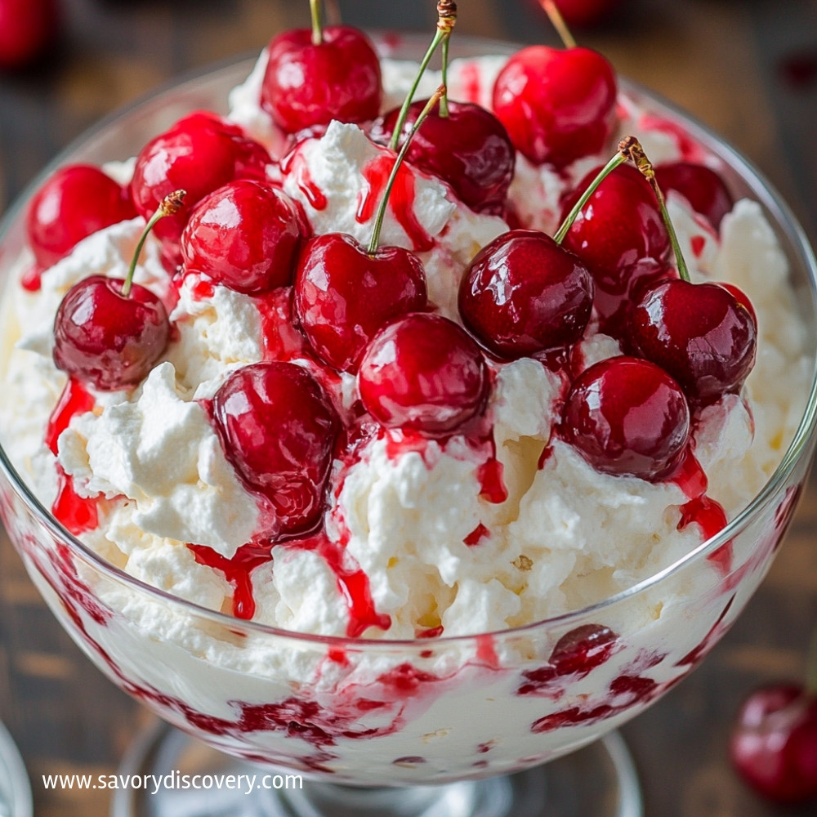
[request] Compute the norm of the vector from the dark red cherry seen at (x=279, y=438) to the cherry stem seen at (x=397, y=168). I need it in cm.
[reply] 5.1 cm.
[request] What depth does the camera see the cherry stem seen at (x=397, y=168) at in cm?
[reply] 31.0 cm.
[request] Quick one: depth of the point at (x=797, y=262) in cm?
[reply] 36.3 cm.
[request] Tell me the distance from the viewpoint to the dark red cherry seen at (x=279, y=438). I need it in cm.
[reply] 29.9 cm.
